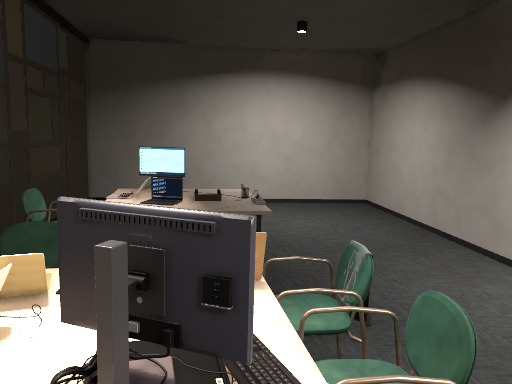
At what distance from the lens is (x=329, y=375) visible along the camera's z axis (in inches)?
63.64

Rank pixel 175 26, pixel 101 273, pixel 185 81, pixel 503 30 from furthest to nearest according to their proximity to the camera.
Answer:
pixel 185 81, pixel 175 26, pixel 503 30, pixel 101 273

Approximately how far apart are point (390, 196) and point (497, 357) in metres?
5.09

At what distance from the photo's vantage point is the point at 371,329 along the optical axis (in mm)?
3033

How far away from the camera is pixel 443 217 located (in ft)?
19.48

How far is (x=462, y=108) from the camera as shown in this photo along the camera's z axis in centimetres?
553.0

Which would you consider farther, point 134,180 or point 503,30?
point 134,180

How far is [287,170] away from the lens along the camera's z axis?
842.6 cm

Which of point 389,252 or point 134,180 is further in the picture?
point 134,180

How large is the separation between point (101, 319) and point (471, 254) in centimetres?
521.8

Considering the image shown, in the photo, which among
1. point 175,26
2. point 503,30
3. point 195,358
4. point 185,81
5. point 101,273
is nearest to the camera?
point 101,273

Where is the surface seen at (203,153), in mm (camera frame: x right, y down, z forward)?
(-1025, -752, 8165)

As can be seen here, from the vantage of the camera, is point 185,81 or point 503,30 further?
point 185,81

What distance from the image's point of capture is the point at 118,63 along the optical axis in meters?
7.73

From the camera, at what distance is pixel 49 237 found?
8.427ft

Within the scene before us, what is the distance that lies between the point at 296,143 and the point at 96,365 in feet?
25.25

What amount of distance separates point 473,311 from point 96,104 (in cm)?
696.2

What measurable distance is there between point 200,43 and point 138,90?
1.45m

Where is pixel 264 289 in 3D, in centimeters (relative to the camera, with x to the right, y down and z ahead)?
(3.6, 40.8, 174.8)

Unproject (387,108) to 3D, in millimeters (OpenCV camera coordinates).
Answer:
(2443, -1551, 7768)

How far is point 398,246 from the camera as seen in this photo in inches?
210.92

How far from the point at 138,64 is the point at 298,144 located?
340.7 cm

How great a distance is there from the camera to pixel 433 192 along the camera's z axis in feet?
20.34
